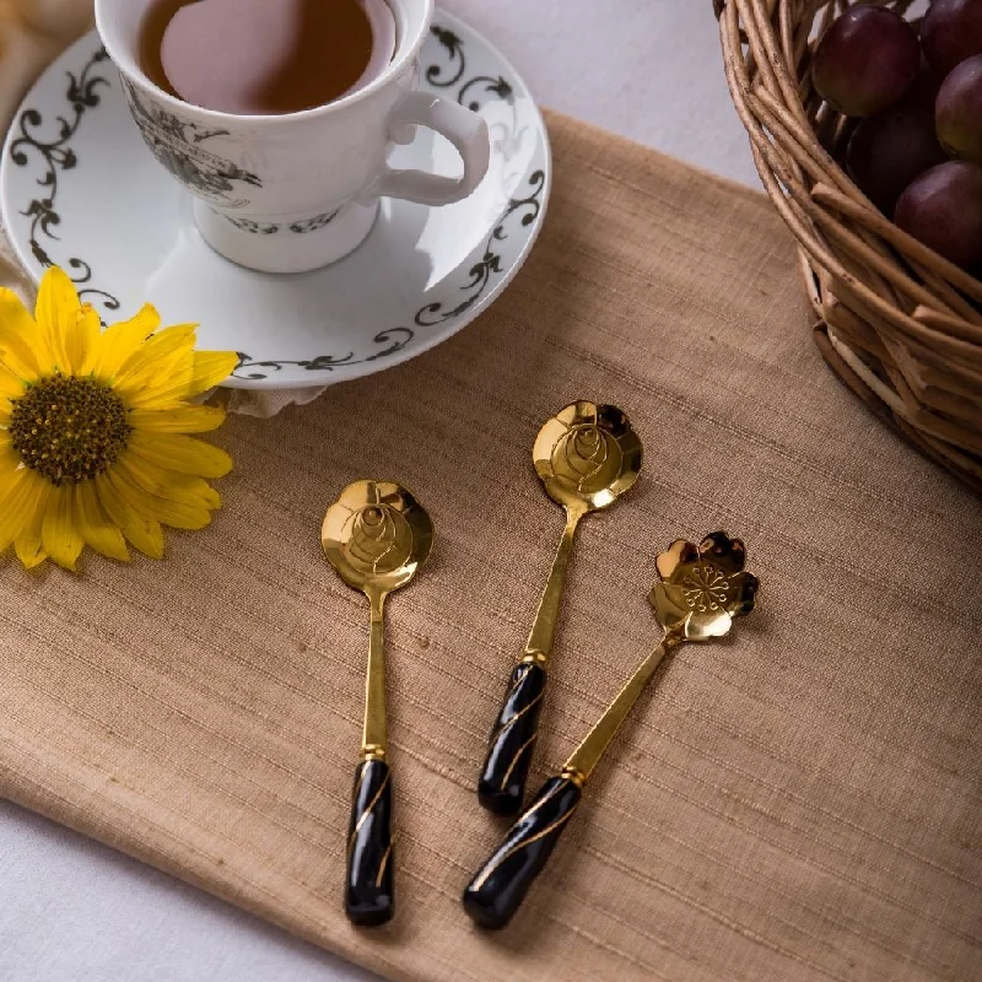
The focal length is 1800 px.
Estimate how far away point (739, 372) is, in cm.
51.9
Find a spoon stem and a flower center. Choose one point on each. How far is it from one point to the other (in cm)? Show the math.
Spoon stem: pixel (372, 794), depth: about 44.1 cm
Flower center: pixel (69, 429), depth: about 46.8 cm
Difference in the image plane: about 12.1 cm
Depth difference = 46.8 - 44.1 = 2.7 cm
Straight-line distance = sqrt(difference in the image plane^2 + depth difference^2) = sqrt(12.1^2 + 2.7^2) = 12.4 cm
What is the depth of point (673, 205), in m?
0.548
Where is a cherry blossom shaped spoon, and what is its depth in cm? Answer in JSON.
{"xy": [684, 616], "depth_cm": 47.5}
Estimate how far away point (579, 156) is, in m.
0.558
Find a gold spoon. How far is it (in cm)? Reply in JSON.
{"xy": [376, 570], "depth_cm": 47.8}
